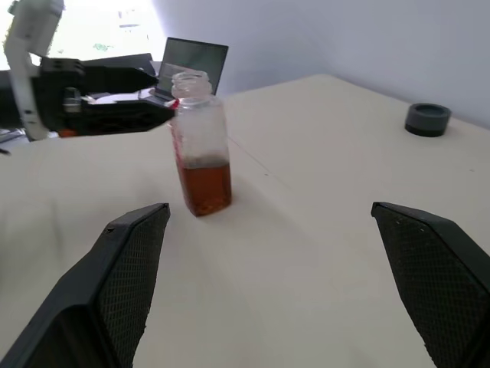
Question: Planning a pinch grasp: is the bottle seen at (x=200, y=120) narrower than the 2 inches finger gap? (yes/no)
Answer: No.

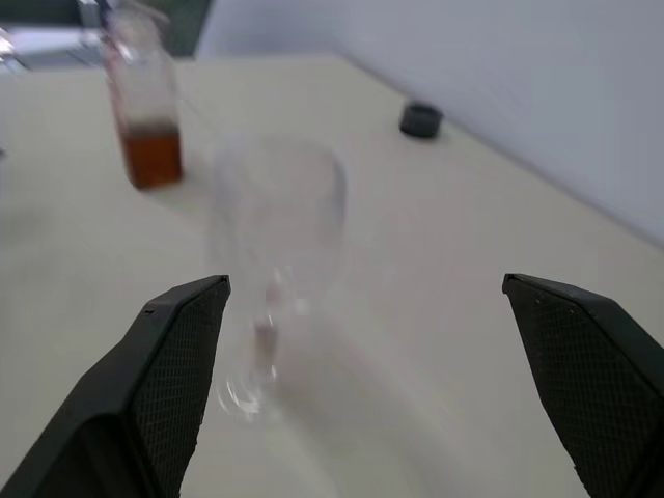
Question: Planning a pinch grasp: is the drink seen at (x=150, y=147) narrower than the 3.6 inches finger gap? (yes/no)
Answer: Yes.

